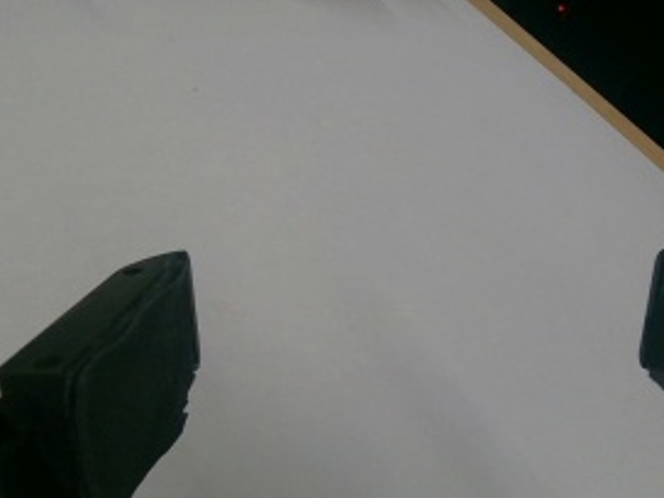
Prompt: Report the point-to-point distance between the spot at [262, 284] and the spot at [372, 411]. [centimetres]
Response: 5.9 cm.

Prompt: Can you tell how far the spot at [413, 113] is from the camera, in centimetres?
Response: 30.6 cm.

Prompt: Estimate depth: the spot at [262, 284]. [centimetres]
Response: 19.4 cm.

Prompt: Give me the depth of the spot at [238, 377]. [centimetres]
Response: 16.9 cm.

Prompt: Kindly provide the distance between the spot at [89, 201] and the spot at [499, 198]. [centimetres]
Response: 19.7 cm.

